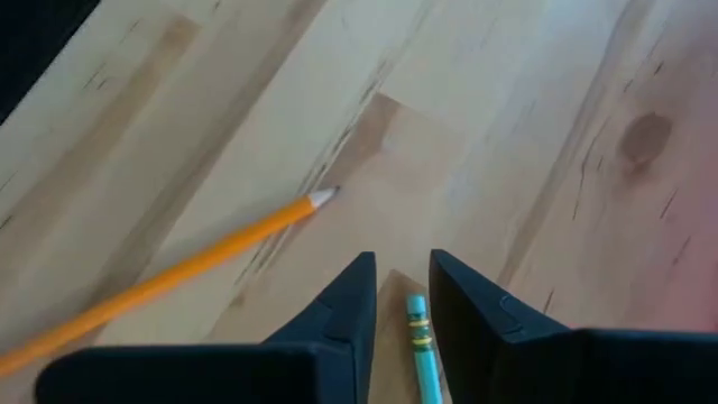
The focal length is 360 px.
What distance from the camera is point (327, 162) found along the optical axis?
0.155 m

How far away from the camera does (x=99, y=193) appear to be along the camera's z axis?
6.09 inches

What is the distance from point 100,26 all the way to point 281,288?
150 millimetres

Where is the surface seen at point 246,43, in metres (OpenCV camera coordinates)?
(-0.054, -0.074, 0.165)

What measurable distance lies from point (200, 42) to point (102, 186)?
0.254 feet

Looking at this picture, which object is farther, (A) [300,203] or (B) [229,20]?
(B) [229,20]

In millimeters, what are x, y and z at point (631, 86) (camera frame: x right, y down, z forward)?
(117, -52, 158)

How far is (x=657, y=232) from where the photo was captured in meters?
0.147

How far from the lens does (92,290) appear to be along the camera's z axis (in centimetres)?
14.8

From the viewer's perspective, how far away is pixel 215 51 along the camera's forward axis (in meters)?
0.165

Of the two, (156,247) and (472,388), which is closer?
(472,388)

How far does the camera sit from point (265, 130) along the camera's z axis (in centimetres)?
15.8

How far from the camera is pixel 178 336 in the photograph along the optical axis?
0.144 meters

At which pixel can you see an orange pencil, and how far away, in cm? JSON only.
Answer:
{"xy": [167, 279], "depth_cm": 14.2}

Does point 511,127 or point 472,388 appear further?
point 511,127

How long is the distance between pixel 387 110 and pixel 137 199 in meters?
0.114

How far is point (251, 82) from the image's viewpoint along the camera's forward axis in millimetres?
162

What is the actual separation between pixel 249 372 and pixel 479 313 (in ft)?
0.146
